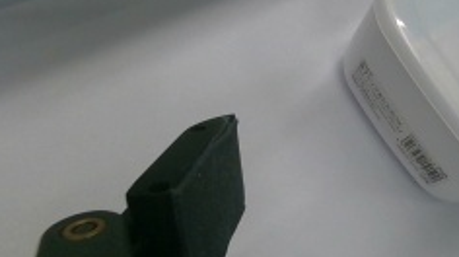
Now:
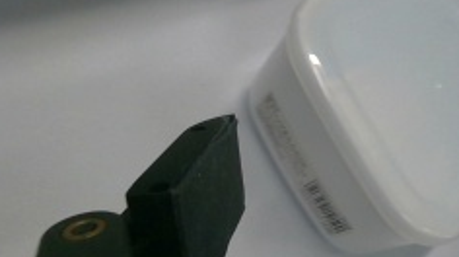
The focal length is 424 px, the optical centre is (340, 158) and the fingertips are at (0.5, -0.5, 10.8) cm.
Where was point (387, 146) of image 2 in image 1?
out of view
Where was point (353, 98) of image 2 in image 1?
[440, 55]
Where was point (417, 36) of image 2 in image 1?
out of view
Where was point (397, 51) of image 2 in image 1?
out of view
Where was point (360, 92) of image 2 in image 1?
[447, 48]
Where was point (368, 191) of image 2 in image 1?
out of view
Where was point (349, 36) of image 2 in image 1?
out of view
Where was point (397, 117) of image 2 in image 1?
out of view
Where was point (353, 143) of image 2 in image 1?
[443, 96]
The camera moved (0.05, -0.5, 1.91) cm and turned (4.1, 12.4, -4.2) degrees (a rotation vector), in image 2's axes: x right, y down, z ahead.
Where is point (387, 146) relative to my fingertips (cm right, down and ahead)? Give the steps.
In image 1: out of view, so can't triangulate
Estimated depth ≈ 15.9 cm
Right of the camera = (x - centre x) · depth / focal length = (387 - 340) · 15.9 / 424 = 1.8 cm
Down from the camera = (y - centre y) · depth / focal length = (146 - 158) · 15.9 / 424 = -0.5 cm
From the fingertips = (right, down, depth) - fingertips = (1.8, -0.5, 15.9) - (0.5, -0.5, 10.8) = (1.3, 0.0, 5.1) cm
Is that point where the fingertips would close? no
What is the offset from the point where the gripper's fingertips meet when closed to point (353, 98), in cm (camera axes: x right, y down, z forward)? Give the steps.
In image 1: (440, 55)
Lens distortion: small
Corrected for the turn = (440, 55) rotated by (-4.1, -12.4, 4.2) degrees = (352, 93)
Disparity in y = 93 - 98 = -5 px, too small to triangulate
Estimated depth ≈ 15.8 cm
Right of the camera = (x - centre x) · depth / focal length = (353 - 340) · 15.8 / 424 = 0.5 cm
Down from the camera = (y - centre y) · depth / focal length = (98 - 158) · 15.8 / 424 = -2.2 cm
From the fingertips = (right, down, depth) - fingertips = (0.5, -2.2, 15.8) - (0.5, -0.5, 10.8) = (0.0, -1.7, 5.0) cm
Is that point where the fingertips would close? no
